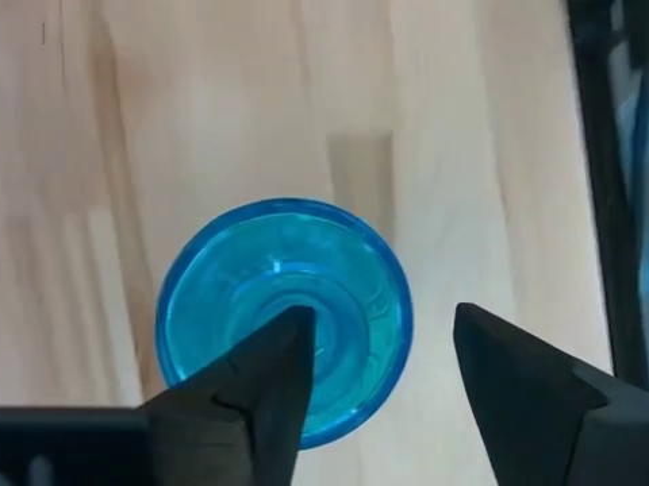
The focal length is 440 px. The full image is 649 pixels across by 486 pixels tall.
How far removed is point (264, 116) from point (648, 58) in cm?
17.8

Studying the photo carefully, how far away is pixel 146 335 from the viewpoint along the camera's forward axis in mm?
184

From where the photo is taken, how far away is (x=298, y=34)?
0.192 m

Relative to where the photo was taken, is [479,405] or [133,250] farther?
[133,250]

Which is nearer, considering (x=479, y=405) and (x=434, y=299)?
(x=479, y=405)

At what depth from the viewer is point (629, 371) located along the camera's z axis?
0.713ft

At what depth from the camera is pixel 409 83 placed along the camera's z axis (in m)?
0.200

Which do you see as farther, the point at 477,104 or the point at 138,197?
the point at 477,104

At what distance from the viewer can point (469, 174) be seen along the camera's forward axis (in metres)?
0.204

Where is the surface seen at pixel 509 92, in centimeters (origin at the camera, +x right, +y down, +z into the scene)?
(8.9, -7.3, 20.6)

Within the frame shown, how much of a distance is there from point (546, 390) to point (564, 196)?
17.7 centimetres

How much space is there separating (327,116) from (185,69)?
6.2 centimetres

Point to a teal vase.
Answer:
(239,281)

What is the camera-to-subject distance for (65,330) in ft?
0.591

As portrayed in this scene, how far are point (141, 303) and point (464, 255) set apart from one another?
0.144 meters

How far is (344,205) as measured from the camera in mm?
195

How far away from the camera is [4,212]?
176 mm

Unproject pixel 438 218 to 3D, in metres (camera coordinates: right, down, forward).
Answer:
(0.053, -0.012, 0.202)
